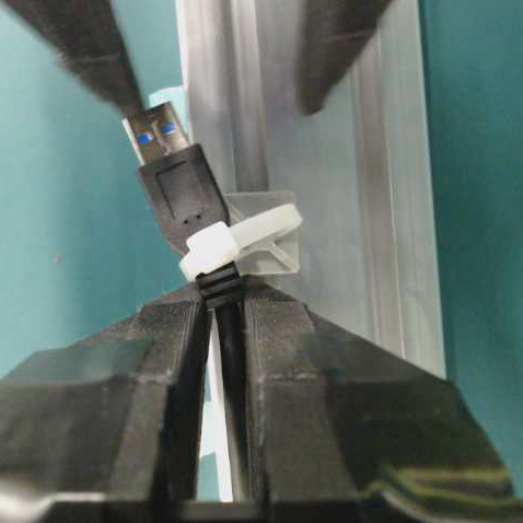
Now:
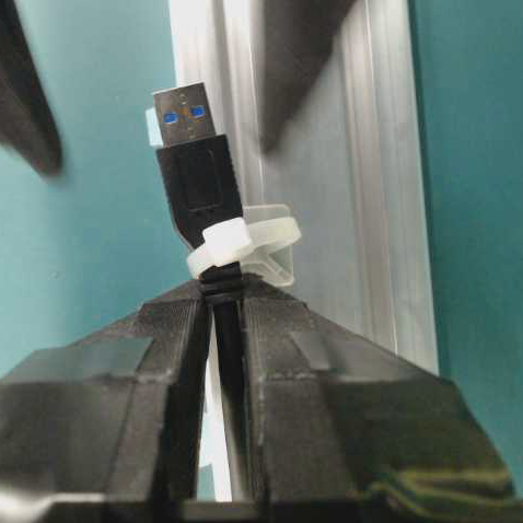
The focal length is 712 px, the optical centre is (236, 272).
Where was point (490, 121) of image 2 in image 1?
[499, 108]
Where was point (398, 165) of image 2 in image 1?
[406, 152]
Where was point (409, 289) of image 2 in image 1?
[416, 278]
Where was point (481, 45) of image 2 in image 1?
[491, 30]
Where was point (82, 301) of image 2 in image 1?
[83, 289]
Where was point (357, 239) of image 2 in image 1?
[363, 227]
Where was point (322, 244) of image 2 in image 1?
[327, 232]
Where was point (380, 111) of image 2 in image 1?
[387, 96]
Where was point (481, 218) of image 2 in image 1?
[489, 206]
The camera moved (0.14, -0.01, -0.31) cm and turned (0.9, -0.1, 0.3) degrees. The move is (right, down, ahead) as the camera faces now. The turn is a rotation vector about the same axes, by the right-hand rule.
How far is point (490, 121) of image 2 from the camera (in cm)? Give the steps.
Same point in image 1: (499, 108)
Lens distortion: small
Corrected for the turn = (499, 108) rotated by (-0.9, 0.1, -0.3) degrees = (499, 118)
Parallax in x = 499 - 490 = 9 px, too small to triangulate
Depth ~ 21.0 cm
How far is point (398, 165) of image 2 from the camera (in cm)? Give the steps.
Same point in image 1: (406, 152)
Lens distortion: small
Corrected for the turn = (406, 152) rotated by (-0.9, 0.1, -0.3) degrees = (406, 163)
Parallax in x = 406 - 398 = 8 px, too small to triangulate
Depth ~ 19.1 cm
